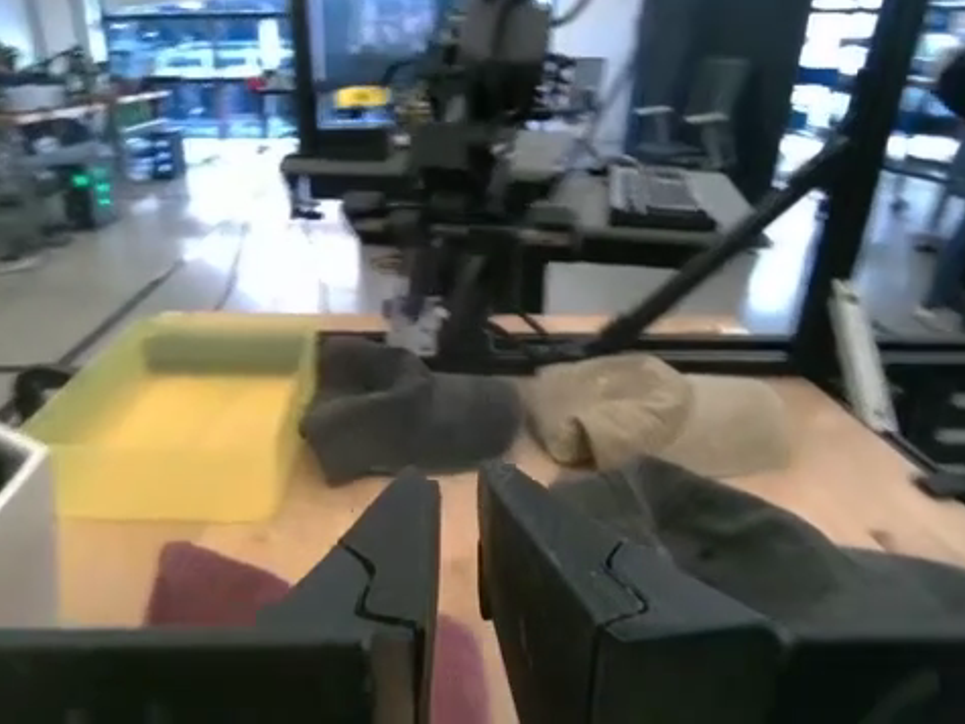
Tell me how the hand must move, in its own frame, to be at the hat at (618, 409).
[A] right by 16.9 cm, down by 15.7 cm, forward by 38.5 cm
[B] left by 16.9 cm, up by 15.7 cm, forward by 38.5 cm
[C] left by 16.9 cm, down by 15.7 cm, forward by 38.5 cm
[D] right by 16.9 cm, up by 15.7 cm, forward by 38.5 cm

[A]

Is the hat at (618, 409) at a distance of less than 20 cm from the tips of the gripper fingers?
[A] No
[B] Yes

[A]

